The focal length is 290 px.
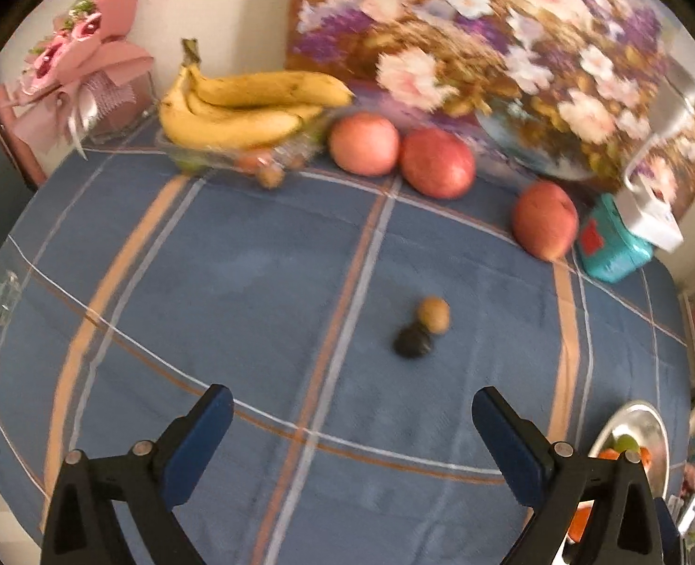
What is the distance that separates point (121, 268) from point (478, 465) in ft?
1.179

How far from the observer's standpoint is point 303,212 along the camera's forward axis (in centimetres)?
26.1

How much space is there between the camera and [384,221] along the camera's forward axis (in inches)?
10.29

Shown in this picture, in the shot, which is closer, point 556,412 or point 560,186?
point 556,412

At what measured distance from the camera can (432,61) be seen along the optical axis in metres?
0.227

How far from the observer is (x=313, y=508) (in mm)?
148

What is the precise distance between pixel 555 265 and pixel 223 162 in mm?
359

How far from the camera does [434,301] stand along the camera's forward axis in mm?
207

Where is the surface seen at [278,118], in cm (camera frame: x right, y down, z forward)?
(-6.4, -15.4, 23.3)

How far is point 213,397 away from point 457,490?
0.183 m

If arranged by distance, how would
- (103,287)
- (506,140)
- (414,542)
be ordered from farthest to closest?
(506,140)
(103,287)
(414,542)

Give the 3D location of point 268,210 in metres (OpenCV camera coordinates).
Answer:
(-0.075, -0.068, 0.260)

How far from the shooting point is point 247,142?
0.235 metres

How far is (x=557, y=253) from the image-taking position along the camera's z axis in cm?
23.8

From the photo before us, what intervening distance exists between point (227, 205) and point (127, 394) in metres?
0.196

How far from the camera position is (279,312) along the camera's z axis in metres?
0.214

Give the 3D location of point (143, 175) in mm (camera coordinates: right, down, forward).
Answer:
(-261, -142, 284)

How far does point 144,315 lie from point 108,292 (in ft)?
0.195

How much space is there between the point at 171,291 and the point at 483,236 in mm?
296

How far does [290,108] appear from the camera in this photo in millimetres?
247

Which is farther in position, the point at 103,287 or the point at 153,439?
the point at 103,287

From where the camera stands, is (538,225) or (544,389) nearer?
(544,389)

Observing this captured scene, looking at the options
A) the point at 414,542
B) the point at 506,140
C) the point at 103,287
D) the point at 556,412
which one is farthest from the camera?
the point at 506,140
